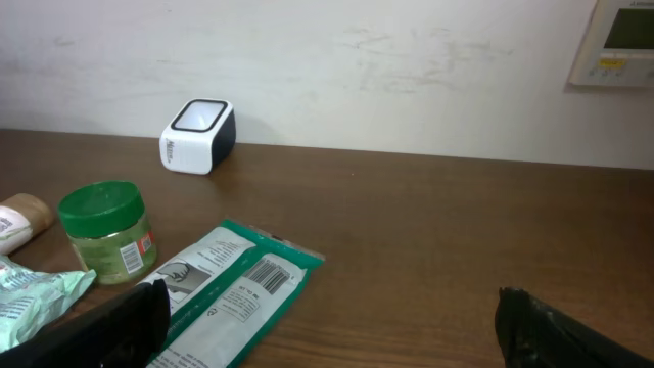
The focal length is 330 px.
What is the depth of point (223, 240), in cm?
36.4
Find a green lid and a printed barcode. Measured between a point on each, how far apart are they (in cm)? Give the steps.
Green lid: at (100, 210), depth ≈ 29.2 cm
Printed barcode: at (267, 274), depth ≈ 32.2 cm
Offset across the image ≈ 15.7 cm
Depth offset = 32.2 − 29.2 = 3.0 cm
Straight-line distance = √(offset across the image² + depth offset²) = √(15.7² + 3.0²) = 16.0 cm
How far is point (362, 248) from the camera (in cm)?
38.2
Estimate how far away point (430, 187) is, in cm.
51.1
